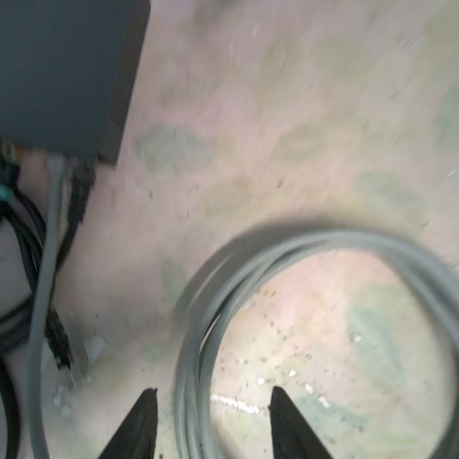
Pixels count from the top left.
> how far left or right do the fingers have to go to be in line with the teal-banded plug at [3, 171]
Left: 12.4 centimetres.
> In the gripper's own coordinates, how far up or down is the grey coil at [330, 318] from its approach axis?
Down: 2.2 centimetres.
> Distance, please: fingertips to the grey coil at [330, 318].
10.1 centimetres.
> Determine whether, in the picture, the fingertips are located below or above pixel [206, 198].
Below.
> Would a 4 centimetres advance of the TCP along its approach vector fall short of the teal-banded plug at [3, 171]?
Yes.
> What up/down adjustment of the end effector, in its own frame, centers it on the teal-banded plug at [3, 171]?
Up: 5.7 centimetres.
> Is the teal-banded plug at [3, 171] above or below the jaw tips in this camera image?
Above.
